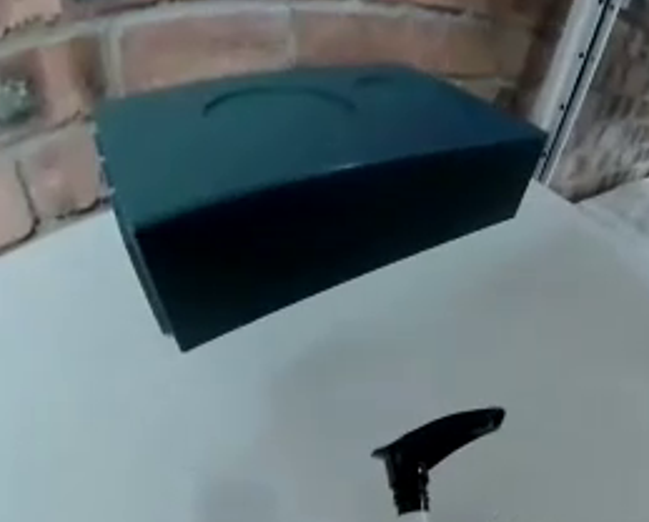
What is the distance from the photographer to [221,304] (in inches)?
6.53

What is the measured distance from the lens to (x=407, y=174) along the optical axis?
0.183 m

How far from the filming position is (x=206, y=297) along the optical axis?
0.524 ft

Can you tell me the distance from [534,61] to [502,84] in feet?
0.191

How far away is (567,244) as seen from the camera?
0.796 ft

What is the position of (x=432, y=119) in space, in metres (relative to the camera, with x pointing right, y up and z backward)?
(0.059, 0.084, -0.216)

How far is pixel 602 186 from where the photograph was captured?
0.732m

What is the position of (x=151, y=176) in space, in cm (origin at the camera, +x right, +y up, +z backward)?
(-6.8, 3.4, -15.2)

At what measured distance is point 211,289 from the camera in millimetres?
159

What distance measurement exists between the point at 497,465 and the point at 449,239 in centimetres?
14.6

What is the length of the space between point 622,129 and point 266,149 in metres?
0.791

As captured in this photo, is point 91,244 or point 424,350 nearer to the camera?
point 424,350

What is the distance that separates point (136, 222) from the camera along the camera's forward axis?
0.425ft

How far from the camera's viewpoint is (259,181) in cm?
15.0

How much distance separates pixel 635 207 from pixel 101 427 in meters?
0.921

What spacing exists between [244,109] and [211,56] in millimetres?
71

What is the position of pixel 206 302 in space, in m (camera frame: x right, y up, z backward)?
(-0.050, -0.016, -0.161)

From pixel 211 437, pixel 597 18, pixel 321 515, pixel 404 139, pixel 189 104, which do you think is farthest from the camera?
pixel 597 18

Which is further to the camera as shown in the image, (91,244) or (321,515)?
(91,244)

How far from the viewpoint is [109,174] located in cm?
15.9

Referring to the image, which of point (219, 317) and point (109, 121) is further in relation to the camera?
point (109, 121)

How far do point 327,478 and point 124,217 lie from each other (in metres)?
0.119

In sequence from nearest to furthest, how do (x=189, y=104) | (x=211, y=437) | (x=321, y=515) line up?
(x=321, y=515) → (x=211, y=437) → (x=189, y=104)
